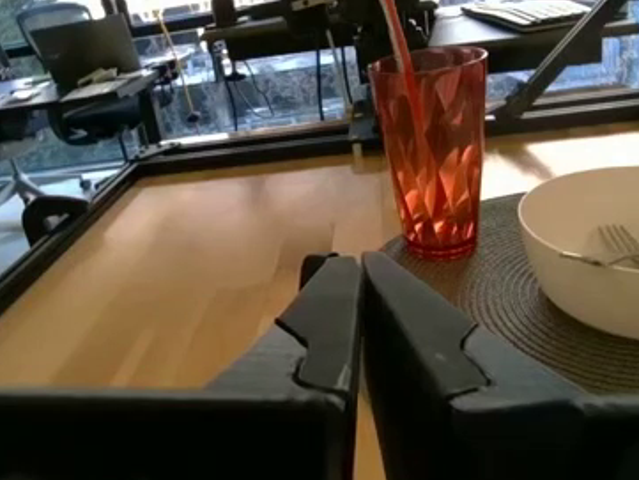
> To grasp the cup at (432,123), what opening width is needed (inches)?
3.0 in
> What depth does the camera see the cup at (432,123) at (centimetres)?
43.0 cm
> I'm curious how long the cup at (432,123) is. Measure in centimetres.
17.2 cm
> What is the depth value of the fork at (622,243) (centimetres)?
43.3 cm
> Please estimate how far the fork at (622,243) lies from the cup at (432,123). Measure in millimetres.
171 mm
